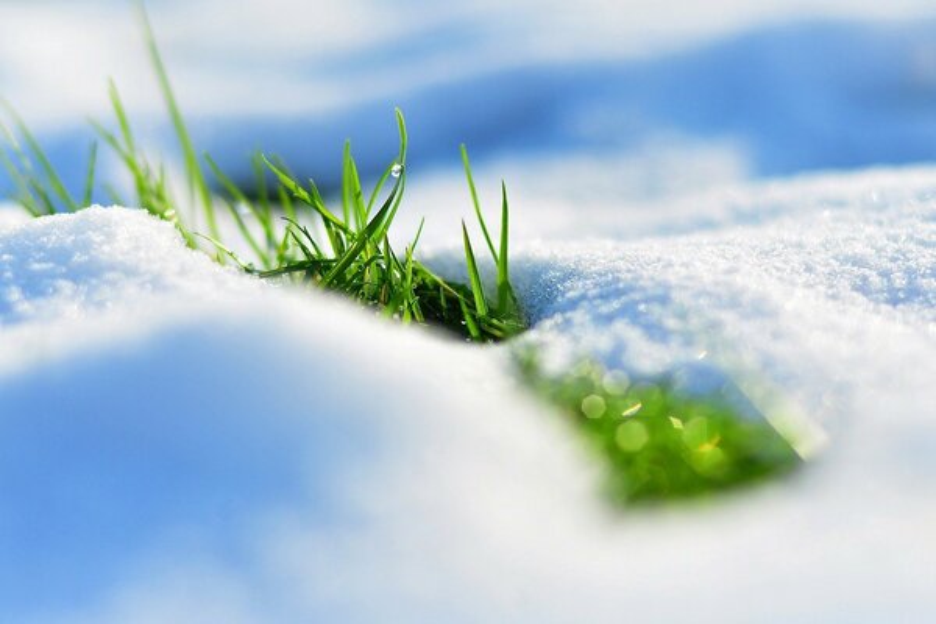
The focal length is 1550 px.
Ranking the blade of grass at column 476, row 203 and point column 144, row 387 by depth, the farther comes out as the blade of grass at column 476, row 203.
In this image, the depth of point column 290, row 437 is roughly 44.8 cm.
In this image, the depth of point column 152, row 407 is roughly 46.2 cm.
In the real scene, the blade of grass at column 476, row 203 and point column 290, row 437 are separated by 15.4 cm, point to point.
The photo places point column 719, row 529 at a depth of 44.7 cm.
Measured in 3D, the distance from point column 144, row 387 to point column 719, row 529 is 17.5 cm.
